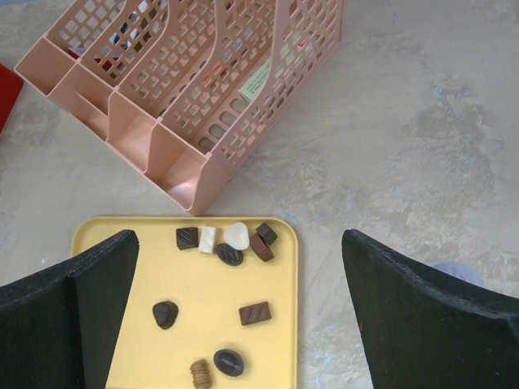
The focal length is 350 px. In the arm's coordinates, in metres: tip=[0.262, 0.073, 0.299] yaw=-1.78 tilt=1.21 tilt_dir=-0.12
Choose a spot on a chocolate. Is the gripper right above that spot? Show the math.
Chocolate: pixel (256, 314)
Where the gripper would land: (293, 283)
Offset right in the picture ≈ -0.043 m
Offset up in the picture ≈ -0.034 m
Picture right, in the arm's axes = (cos(yaw), sin(yaw)) = (cos(-1.78), sin(-1.78)) = (-0.208, -0.978)
Picture up, in the arm's axes = (-sin(yaw), cos(yaw)) = (0.978, -0.208)
Move = offset right × picture right + offset up × picture up = -0.043 × (-0.208, -0.978) + (-0.034) × (0.978, -0.208) = (-0.024, 0.049) m
Target = tip + move = (0.262, 0.073) + (-0.024, 0.049) = (0.238, 0.122) m
Length of the move = √((-0.024)² + 0.049²) = 0.055 m
Lined up (within 0.02 m)? 0.055 ≥ 0.02, so no
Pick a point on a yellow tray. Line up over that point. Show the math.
Yellow tray: pixel (186, 277)
Where the gripper would land: (293, 283)
Offset right in the picture ≈ -0.134 m
Offset up in the picture ≈ 0.009 m
Picture right, in the arm's axes = (cos(yaw), sin(yaw)) = (cos(-1.78), sin(-1.78)) = (-0.208, -0.978)
Picture up, in the arm's axes = (-sin(yaw), cos(yaw)) = (0.978, -0.208)
Move = offset right × picture right + offset up × picture up = -0.134 × (-0.208, -0.978) + 0.009 × (0.978, -0.208) = (0.037, 0.129) m
Target = tip + move = (0.262, 0.073) + (0.037, 0.129) = (0.299, 0.202) m
Length of the move = √(0.037² + 0.129²) = 0.134 m
Lined up already (within 0.02 m)? 0.134 ≥ 0.02, so no
